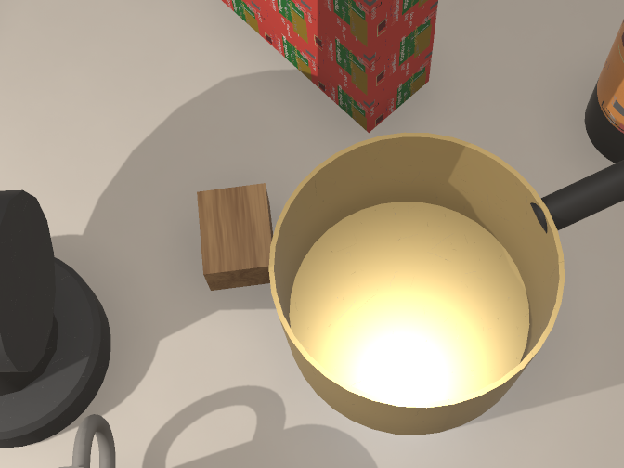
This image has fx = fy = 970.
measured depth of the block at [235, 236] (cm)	64.1
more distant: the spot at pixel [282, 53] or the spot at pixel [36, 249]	spot at pixel [282, 53]
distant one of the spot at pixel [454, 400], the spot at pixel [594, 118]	spot at pixel [594, 118]
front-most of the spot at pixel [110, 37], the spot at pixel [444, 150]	spot at pixel [444, 150]
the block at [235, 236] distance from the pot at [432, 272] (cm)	13.5
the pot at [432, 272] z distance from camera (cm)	65.5
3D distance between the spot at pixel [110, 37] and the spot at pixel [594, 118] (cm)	36.6
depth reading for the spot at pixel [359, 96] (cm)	66.6
